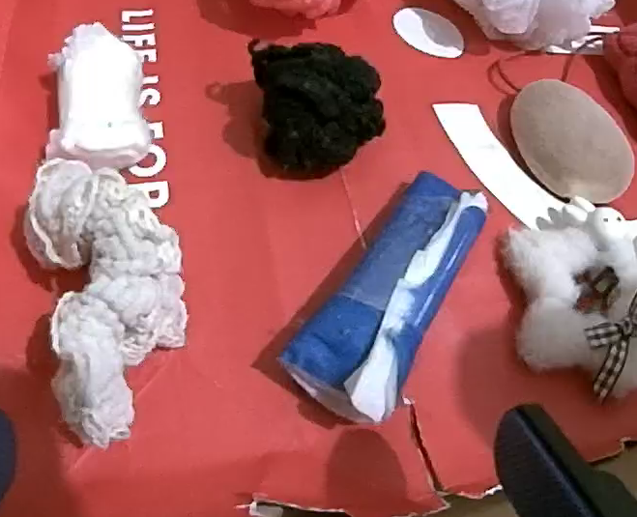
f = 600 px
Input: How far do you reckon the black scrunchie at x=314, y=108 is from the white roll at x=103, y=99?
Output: About 2.5 inches.
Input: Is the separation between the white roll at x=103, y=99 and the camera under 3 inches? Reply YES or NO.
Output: NO.
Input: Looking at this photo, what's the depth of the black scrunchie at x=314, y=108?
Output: About 6.6 inches.
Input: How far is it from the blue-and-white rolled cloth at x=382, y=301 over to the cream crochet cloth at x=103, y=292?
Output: About 2.7 inches.
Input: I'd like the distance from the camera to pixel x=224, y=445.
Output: About 5.7 inches.
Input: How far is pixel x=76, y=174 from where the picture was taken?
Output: About 5.2 inches.
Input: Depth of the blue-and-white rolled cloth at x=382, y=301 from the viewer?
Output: About 5.9 inches.
